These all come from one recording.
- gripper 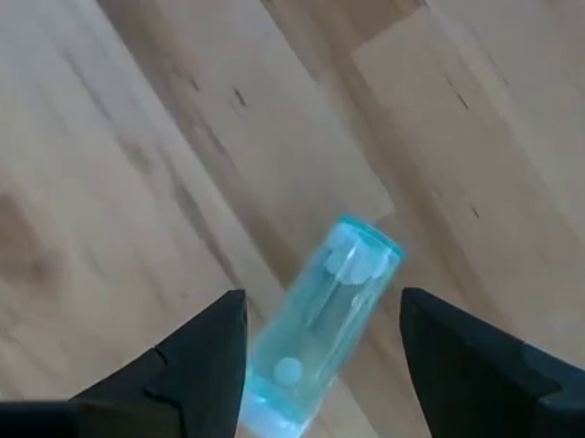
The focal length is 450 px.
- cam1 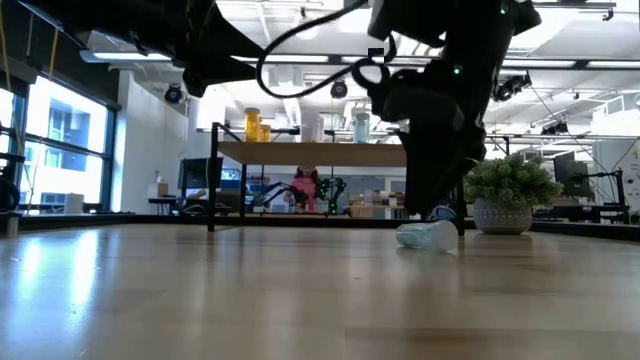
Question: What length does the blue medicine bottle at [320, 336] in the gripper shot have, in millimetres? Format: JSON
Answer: {"estimate_mm": 66}

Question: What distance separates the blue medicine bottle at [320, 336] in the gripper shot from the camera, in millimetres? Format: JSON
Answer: {"estimate_mm": 126}

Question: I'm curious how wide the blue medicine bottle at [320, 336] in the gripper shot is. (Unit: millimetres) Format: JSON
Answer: {"estimate_mm": 23}

